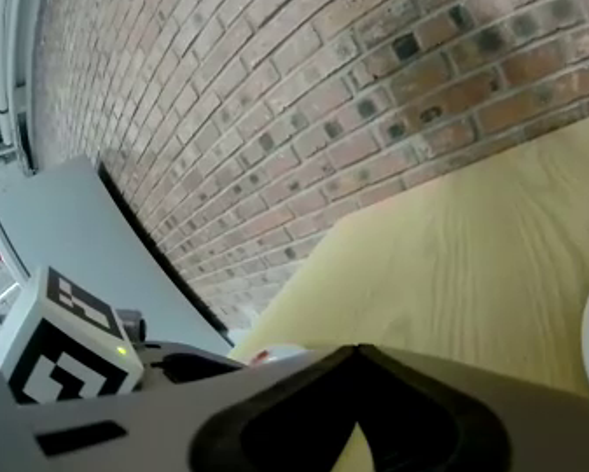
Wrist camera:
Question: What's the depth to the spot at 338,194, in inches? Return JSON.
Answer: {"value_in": 23.7}

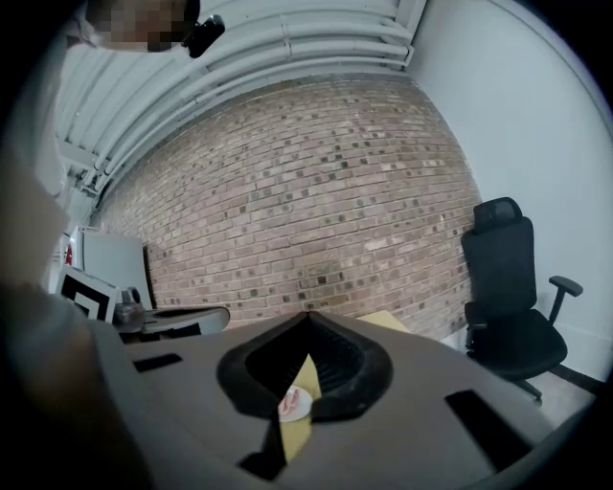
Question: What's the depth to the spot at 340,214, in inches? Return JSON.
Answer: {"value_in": 29.0}

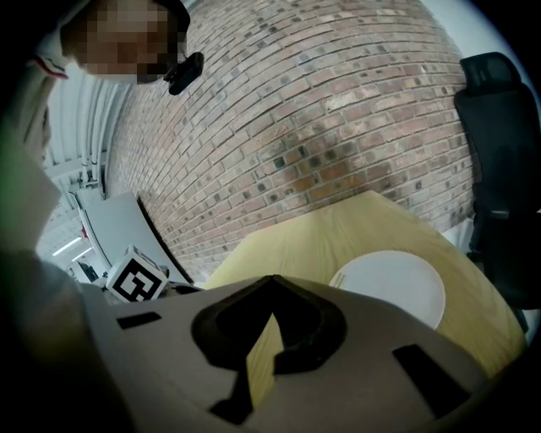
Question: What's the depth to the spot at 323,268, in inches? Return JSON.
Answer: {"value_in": 8.8}

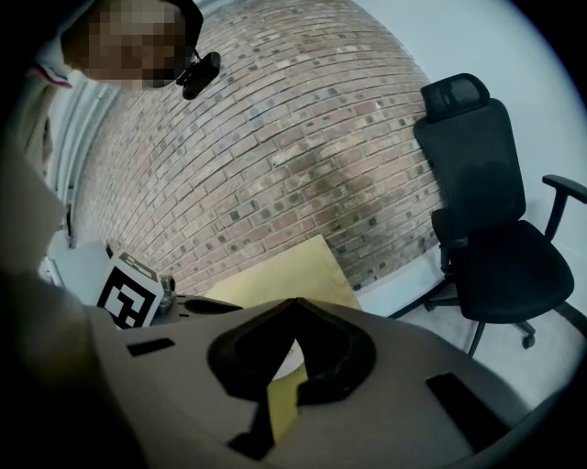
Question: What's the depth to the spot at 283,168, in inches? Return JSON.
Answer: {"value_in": 20.6}

